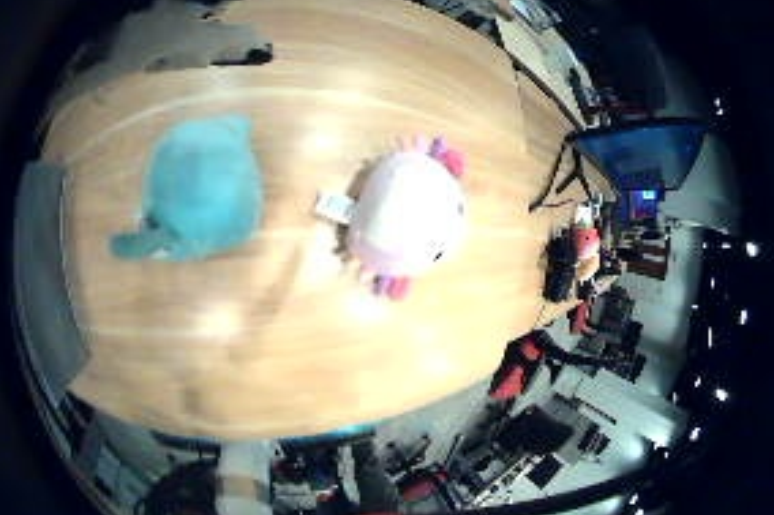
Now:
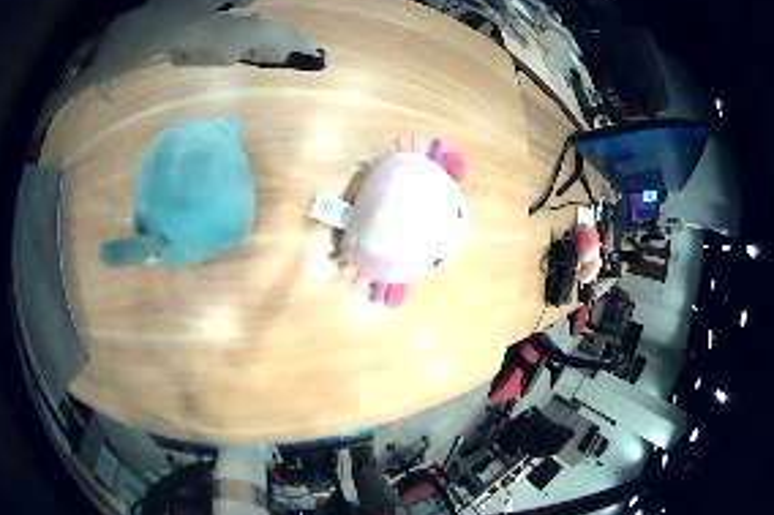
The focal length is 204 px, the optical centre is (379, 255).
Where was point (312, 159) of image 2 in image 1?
[315, 157]
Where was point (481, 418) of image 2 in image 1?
[481, 416]
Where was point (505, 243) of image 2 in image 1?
[504, 240]
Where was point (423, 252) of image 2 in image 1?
[425, 246]
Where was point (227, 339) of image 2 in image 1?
[230, 334]
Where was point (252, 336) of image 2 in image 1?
[254, 331]
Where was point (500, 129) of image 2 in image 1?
[498, 128]
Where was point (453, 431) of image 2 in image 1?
[454, 430]
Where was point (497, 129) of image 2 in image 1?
[496, 128]
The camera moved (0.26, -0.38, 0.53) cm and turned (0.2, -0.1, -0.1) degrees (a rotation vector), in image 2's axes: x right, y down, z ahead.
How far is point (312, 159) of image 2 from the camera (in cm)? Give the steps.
Match in image 1: (315, 157)
Lens distortion: too large to triangulate
Estimated depth ≈ 19.8 cm
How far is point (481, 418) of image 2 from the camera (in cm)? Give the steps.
Match in image 1: (481, 416)
Lens distortion: too large to triangulate
Estimated depth ≈ 182.9 cm
